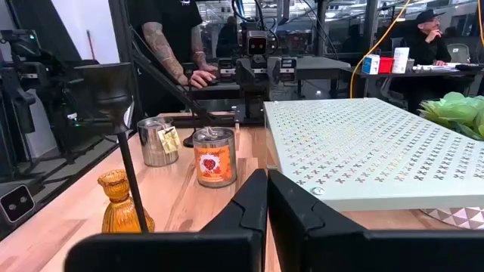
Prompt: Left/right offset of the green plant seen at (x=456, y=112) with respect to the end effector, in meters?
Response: My estimate is 0.264 m to the right.

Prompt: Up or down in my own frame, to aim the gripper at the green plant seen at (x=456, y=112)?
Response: Move down.

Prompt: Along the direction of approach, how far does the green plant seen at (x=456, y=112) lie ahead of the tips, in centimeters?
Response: Estimated 21.4 cm.

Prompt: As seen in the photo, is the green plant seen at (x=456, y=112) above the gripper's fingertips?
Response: Yes.

